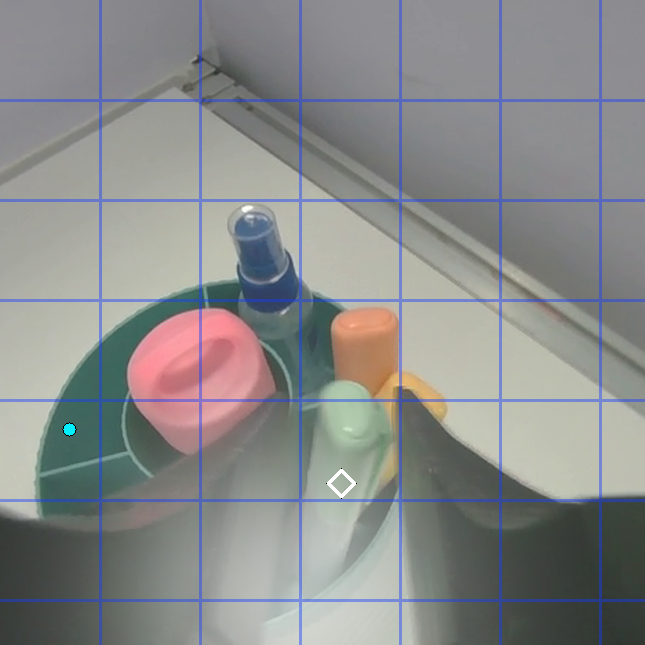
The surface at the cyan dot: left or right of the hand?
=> left
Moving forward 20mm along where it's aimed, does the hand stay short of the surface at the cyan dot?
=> yes
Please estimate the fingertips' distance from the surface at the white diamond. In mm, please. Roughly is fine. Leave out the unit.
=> 33
